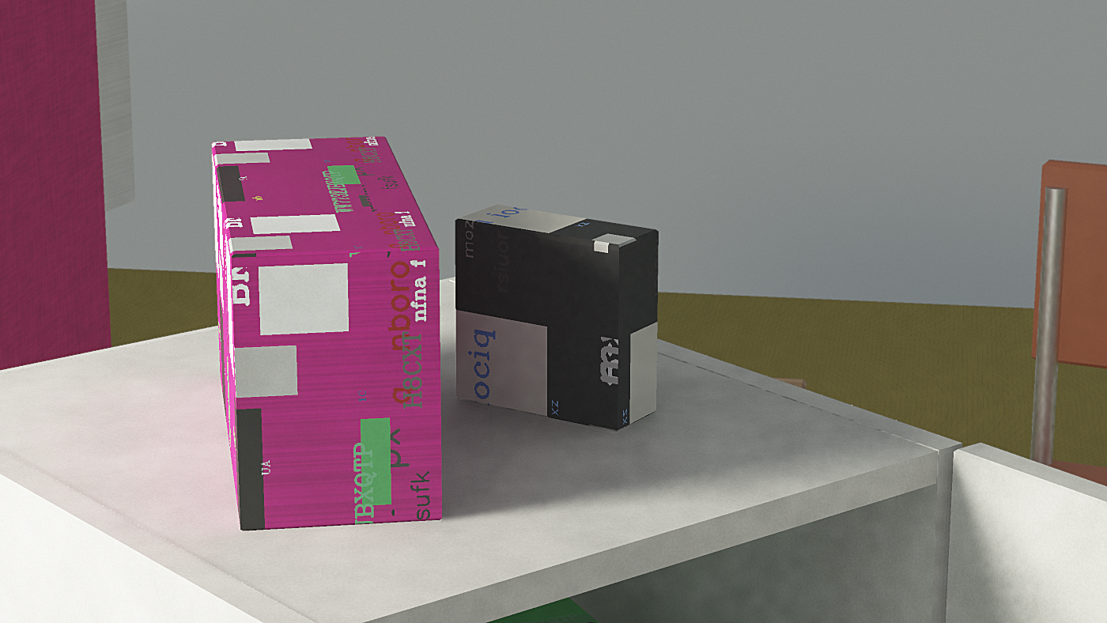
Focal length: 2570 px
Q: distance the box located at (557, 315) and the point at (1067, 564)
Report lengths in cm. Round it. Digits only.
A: 20
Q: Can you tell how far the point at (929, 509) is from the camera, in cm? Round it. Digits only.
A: 93
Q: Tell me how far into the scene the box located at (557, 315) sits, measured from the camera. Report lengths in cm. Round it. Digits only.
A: 95
